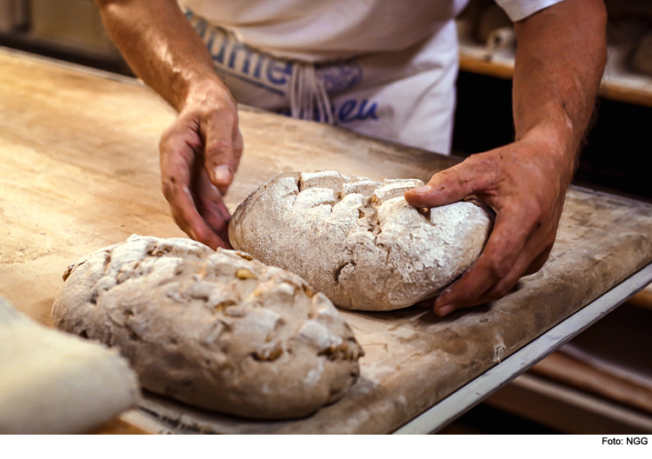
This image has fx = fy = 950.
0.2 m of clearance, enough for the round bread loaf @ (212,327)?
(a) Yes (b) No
a
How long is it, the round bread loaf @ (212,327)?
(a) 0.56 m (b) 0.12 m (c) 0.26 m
c
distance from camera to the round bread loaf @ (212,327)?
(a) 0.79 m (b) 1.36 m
a
